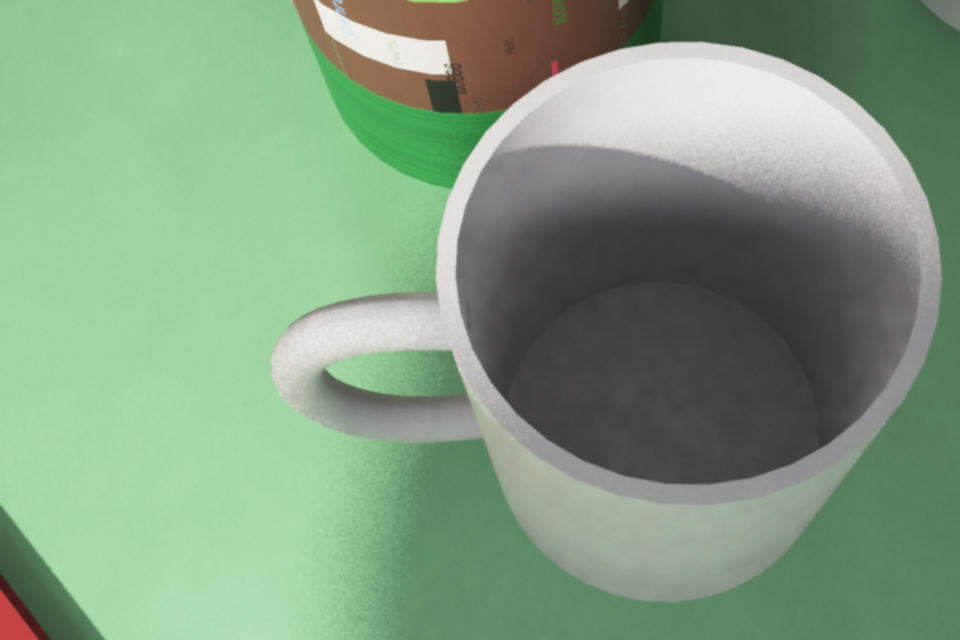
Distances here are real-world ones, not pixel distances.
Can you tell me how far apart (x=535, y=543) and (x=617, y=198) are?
3.19 inches

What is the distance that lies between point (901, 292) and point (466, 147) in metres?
0.121

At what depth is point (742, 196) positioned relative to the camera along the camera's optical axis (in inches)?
9.93

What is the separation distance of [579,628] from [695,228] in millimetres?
91

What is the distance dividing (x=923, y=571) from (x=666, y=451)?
2.39 inches

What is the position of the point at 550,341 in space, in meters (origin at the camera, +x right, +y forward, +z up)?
(0.016, 0.302, -0.005)

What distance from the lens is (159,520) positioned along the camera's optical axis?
0.301 m

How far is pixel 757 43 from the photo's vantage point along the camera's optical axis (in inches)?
12.93

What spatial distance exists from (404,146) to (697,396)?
91mm

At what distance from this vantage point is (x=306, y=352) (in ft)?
0.727

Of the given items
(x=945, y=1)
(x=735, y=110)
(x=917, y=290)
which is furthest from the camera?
(x=945, y=1)

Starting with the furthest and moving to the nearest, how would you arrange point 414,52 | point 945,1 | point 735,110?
point 945,1, point 414,52, point 735,110

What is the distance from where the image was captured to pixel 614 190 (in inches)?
10.04

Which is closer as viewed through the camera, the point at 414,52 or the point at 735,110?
the point at 735,110

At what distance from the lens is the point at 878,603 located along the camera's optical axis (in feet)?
0.917

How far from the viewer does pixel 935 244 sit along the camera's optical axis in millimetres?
196

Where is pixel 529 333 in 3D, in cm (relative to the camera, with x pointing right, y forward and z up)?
(1.1, 29.4, -0.3)

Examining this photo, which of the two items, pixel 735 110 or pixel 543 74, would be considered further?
pixel 543 74

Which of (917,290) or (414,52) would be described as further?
(414,52)

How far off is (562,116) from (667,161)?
0.035 meters

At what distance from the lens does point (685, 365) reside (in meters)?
0.297

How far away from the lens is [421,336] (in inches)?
8.48

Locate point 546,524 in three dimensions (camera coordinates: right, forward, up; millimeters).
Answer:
(13, 245, -39)
